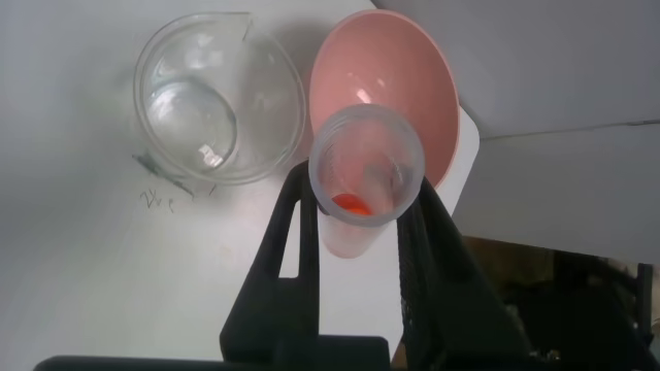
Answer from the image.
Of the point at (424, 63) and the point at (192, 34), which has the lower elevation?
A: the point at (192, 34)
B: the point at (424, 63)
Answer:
B
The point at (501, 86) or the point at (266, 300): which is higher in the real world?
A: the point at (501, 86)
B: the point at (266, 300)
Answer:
B
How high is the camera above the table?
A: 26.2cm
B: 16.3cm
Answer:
A
